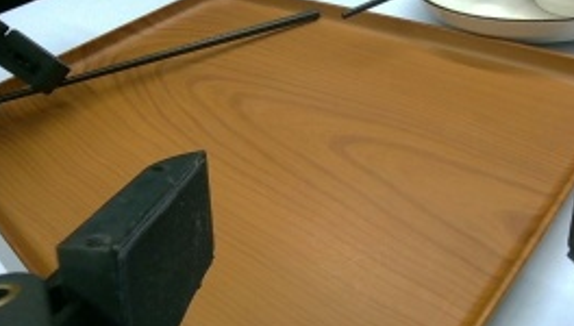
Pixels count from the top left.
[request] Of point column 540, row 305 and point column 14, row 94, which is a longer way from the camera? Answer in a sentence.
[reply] In this photo, of point column 540, row 305 and point column 14, row 94, the more distant one is point column 14, row 94.
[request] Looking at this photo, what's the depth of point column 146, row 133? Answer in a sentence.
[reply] From the viewpoint of this photo, point column 146, row 133 is 0.303 m away.
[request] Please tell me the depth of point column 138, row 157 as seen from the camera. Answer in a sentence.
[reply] As far as I can tell, point column 138, row 157 is 0.284 m from the camera.
